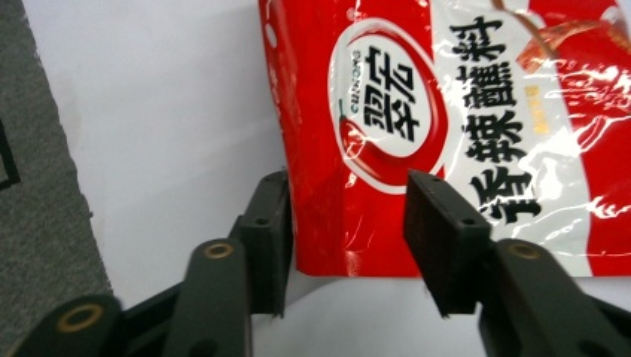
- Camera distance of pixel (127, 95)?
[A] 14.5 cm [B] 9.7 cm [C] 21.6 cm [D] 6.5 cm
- [A] 14.5 cm
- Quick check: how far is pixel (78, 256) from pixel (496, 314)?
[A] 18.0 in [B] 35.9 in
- [B] 35.9 in
